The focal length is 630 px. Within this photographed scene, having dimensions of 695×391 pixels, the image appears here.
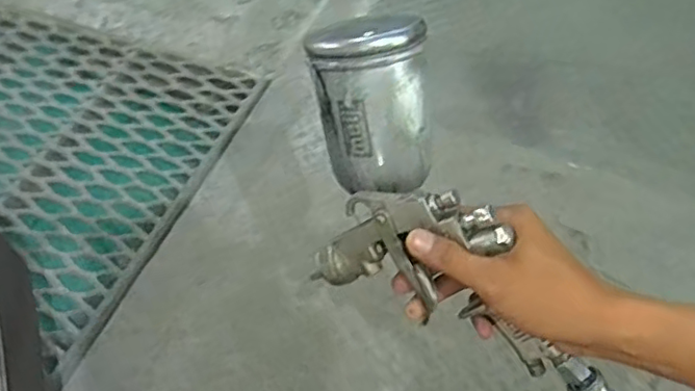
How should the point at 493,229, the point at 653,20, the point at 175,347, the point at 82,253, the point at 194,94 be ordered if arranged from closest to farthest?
the point at 493,229, the point at 175,347, the point at 82,253, the point at 194,94, the point at 653,20

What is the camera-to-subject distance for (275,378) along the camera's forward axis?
74.1cm

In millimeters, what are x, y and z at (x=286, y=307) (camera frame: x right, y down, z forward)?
(-77, 142, 792)

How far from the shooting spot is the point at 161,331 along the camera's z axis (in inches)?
30.46

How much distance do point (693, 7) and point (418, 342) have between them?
2.517 ft

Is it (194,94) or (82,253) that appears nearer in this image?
(82,253)

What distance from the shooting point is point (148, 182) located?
2.994ft

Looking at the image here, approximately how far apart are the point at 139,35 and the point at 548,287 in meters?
0.947

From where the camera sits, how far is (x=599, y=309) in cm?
35.2

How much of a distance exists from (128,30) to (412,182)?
2.797ft

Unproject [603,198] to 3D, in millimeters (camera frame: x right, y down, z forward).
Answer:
(354, 4, 863)

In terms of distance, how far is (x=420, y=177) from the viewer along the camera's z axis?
1.427 feet

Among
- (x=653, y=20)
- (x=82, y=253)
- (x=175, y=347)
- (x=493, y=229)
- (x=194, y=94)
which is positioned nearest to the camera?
(x=493, y=229)

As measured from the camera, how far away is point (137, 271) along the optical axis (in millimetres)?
820

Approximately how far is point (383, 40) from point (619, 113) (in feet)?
2.240

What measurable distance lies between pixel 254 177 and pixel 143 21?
41.9 cm

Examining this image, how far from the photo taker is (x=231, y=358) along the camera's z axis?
757 mm

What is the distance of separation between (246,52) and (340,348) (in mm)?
541

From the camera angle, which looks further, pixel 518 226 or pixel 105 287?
pixel 105 287

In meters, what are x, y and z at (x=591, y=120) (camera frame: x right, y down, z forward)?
(0.378, -0.117, 0.968)

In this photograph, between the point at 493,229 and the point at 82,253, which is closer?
the point at 493,229

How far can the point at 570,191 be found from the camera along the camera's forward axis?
87.2 cm

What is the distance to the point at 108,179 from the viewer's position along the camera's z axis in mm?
915
